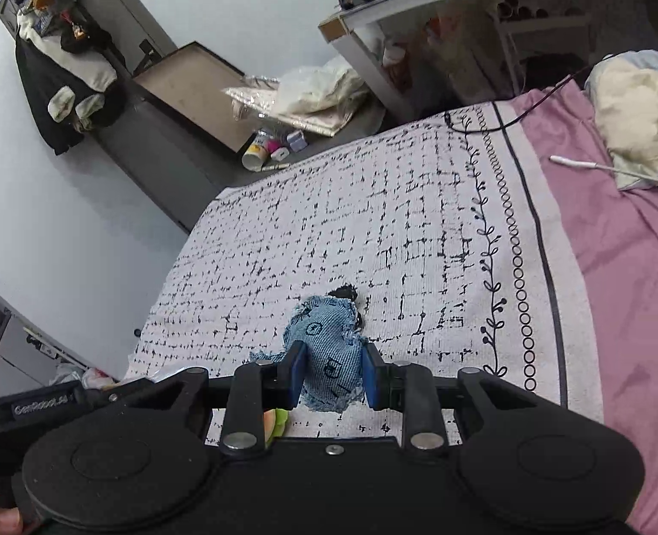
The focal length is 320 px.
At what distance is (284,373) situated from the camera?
9.9 cm

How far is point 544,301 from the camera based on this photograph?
0.746ft

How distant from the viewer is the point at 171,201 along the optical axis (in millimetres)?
1547

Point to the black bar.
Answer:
[39, 408]

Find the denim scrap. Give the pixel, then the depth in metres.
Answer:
(330,354), 0.130 metres

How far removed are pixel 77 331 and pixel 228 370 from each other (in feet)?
4.126

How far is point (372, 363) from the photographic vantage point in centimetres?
10.9

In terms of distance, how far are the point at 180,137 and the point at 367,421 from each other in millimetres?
831

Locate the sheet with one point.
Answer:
(616,255)

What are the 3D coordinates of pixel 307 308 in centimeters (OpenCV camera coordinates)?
(-1.0, 2.0, 15.4)

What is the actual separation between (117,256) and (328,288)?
1428 millimetres

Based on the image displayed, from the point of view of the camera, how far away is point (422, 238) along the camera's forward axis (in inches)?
12.89

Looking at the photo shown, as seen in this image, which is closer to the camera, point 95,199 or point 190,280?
point 190,280

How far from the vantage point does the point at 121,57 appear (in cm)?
87.4

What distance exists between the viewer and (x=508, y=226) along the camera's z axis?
11.27 inches

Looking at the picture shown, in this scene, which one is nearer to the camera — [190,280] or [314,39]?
[190,280]

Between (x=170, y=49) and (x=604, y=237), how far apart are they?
130.7cm

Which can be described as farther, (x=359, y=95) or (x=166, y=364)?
(x=359, y=95)

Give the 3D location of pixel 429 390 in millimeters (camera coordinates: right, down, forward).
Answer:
(27, 33, 79)

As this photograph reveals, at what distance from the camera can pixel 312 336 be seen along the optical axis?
0.138 meters
